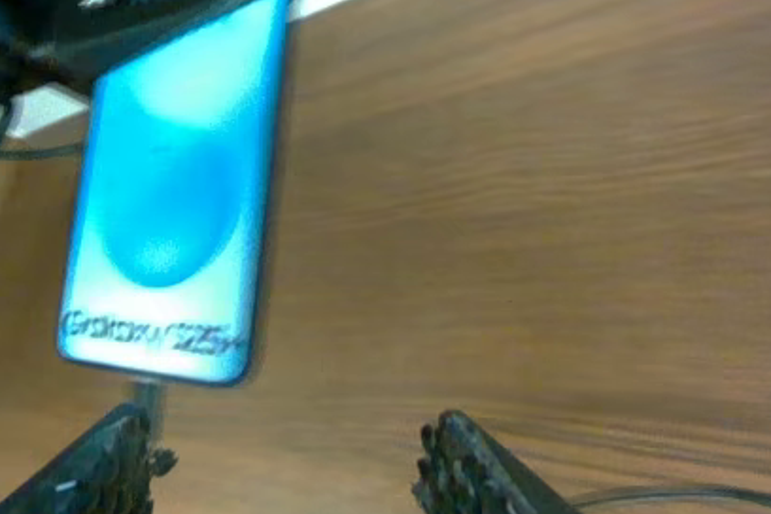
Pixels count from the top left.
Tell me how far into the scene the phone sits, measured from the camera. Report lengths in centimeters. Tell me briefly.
Depth: 19.1 cm.
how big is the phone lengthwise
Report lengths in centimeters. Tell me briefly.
Somewhere around 11.3 cm.
